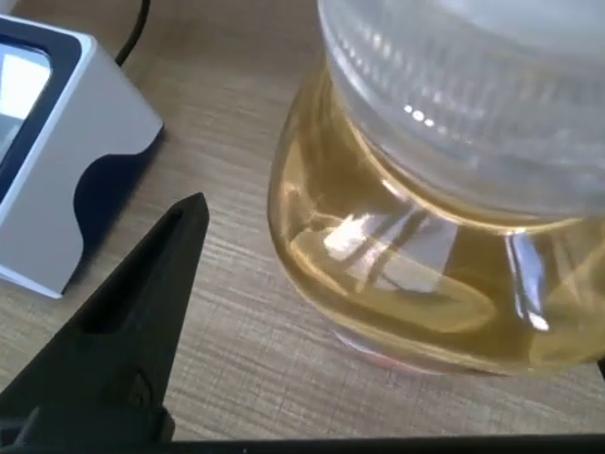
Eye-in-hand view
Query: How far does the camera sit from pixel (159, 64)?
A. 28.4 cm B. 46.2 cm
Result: A
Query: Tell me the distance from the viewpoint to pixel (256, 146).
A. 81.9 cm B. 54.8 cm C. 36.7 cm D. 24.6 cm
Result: D
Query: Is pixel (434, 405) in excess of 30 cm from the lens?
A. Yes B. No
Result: B
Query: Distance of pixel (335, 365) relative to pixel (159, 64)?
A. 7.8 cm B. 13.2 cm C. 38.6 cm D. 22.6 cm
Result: D
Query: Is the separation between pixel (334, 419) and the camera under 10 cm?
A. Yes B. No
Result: B
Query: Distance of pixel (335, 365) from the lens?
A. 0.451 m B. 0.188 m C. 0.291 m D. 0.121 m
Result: B
